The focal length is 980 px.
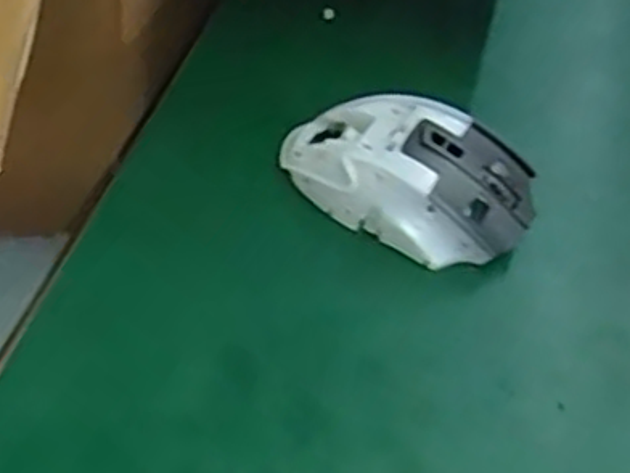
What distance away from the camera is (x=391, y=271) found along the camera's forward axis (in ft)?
1.412

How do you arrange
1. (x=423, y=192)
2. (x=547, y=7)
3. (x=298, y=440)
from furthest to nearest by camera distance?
(x=547, y=7), (x=423, y=192), (x=298, y=440)

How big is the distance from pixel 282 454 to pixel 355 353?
57 mm

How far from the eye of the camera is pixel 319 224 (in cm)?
44.4

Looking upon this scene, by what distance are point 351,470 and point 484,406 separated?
62mm

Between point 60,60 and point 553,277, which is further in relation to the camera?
point 60,60

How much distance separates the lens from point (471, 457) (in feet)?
1.202

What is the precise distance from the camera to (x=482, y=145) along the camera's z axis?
434 mm

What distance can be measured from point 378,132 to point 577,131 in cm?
11.6

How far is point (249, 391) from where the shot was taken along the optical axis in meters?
0.379

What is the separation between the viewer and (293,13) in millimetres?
545

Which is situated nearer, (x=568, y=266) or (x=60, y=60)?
(x=568, y=266)

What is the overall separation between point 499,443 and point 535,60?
243 mm

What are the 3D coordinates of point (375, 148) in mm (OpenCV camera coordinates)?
(26, -38, 429)

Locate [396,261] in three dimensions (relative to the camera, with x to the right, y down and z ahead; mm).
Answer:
(36, 11, 432)

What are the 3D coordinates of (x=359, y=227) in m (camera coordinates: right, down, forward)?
(0.020, -0.004, 0.436)

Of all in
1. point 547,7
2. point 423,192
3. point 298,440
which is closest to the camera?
point 298,440

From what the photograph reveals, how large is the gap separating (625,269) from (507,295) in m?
0.058

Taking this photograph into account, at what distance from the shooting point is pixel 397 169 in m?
0.423

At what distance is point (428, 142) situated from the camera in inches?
16.80

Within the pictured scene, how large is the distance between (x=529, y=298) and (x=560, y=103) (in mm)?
125

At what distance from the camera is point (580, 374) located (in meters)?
0.397
